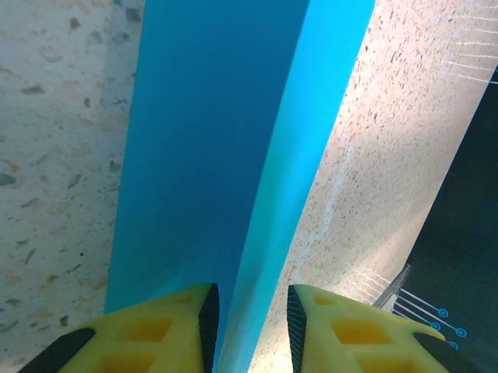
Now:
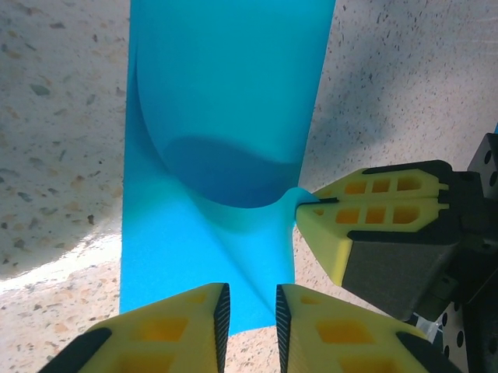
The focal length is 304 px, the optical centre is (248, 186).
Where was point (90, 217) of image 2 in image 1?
[63, 318]
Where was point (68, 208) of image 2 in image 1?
[35, 316]
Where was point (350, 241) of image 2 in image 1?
hidden
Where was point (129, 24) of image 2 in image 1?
[134, 81]
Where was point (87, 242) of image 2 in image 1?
hidden
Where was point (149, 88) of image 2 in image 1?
[151, 157]
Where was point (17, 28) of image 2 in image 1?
out of view
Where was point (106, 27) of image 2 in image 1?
[104, 87]
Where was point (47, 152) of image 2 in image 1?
[8, 257]
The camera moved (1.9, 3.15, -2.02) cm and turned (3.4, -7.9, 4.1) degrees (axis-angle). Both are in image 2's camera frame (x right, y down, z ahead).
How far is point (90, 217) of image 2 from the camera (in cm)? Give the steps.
In image 1: (63, 318)
Lens distortion: small
Without the rotation = (63, 318) rotated by (-3.4, 7.9, -4.1) degrees = (122, 341)
Shift in y = 341 - 217 = 124 px
Pixels from centre = 341 - 186 = 155 px
Depth = (focal length · move down - pixels from centre · move ahead) / shift = (304 · 3.15 - 155 · (-2.02)) / 124 = (957.6 - (-313.1)) / 124 = 1270.7 / 124 = 10.2 cm
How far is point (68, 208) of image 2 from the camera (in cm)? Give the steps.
In image 1: (35, 316)
Lens distortion: small
Without the rotation = (35, 316) rotated by (-3.4, 7.9, -4.1) degrees = (97, 339)
Shift in y = 339 - 208 = 131 px
Pixels from centre = 339 - 186 = 153 px
Depth = (focal length · move down - pixels from centre · move ahead) / shift = (304 · 3.15 - 153 · (-2.02)) / 131 = (957.6 - (-309.06)) / 131 = 1266.66 / 131 = 9.7 cm
